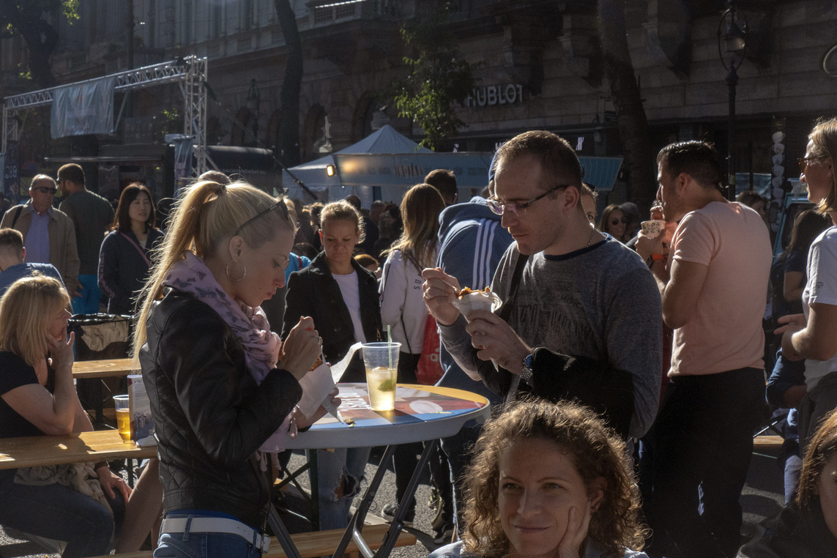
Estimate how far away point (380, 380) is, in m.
3.44
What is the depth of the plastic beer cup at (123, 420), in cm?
396.9
